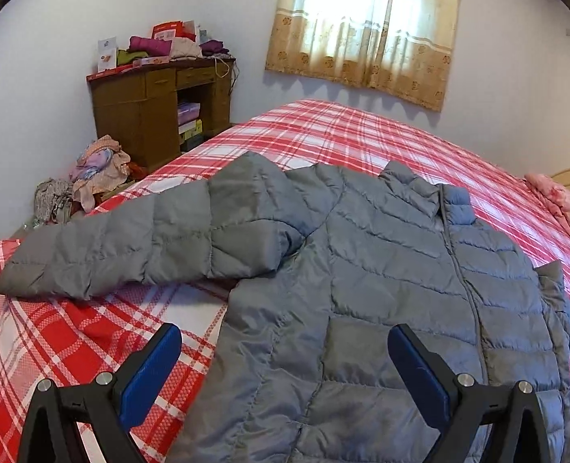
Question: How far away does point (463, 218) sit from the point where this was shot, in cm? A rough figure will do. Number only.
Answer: 36

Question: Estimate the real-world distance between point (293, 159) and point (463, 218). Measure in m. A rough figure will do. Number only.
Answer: 0.33

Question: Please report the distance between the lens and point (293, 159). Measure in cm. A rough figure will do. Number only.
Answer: 47

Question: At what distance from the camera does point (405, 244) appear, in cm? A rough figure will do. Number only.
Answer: 28

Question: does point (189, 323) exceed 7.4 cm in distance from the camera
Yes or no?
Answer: yes

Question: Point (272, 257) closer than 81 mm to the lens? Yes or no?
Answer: no

